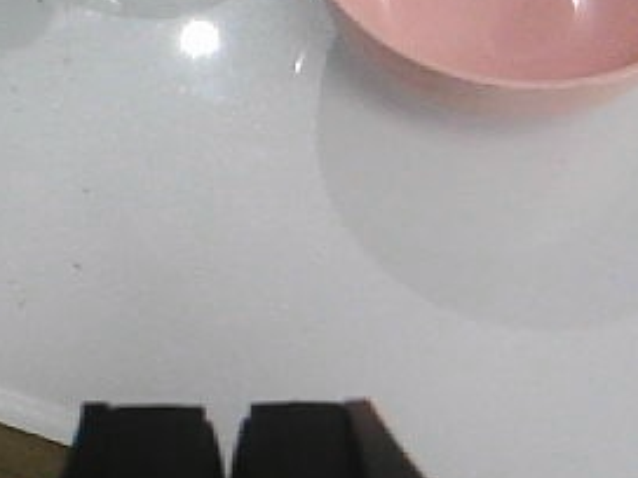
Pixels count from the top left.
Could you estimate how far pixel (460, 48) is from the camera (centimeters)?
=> About 39.1 cm
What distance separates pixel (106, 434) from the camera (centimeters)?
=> About 10.4 cm
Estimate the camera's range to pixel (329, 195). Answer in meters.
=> About 0.378 m
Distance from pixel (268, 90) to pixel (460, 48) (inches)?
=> About 2.6 in
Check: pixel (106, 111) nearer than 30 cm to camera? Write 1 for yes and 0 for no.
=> 0
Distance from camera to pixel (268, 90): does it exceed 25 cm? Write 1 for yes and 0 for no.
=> 1
